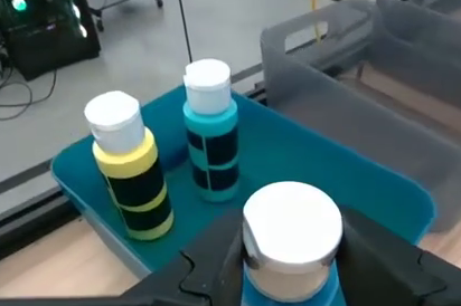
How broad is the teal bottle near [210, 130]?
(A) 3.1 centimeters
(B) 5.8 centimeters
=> (A) 3.1 centimeters
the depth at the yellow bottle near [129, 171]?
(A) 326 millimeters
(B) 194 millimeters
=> (B) 194 millimeters
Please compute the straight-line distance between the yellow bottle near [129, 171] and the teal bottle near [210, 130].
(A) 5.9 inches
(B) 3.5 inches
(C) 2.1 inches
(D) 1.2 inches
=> (C) 2.1 inches
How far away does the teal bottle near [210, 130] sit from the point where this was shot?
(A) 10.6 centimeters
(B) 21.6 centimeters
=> (B) 21.6 centimeters
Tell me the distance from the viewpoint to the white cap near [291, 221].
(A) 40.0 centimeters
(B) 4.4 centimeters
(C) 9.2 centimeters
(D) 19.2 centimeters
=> (C) 9.2 centimeters
